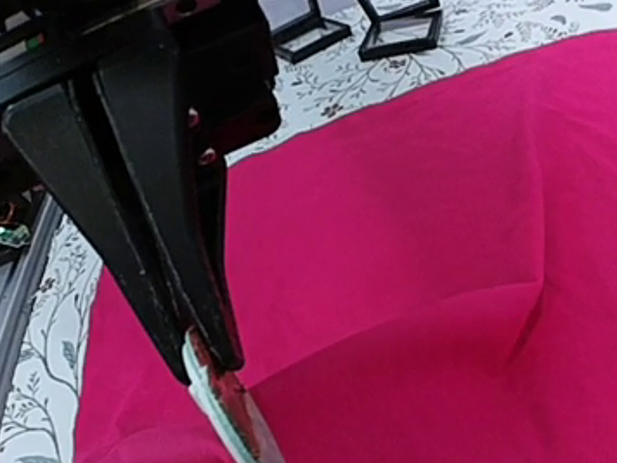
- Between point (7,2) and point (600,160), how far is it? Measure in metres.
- From point (600,160) to point (7,2) it is 0.292 m.
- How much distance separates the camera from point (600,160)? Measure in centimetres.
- From where the picture was taken, point (600,160) is about 29.4 cm away.
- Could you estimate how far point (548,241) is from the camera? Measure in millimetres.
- Seen from the camera, point (548,241) lies at a depth of 265 mm.
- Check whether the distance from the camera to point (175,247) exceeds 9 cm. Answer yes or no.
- yes
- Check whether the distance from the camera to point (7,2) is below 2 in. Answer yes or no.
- no
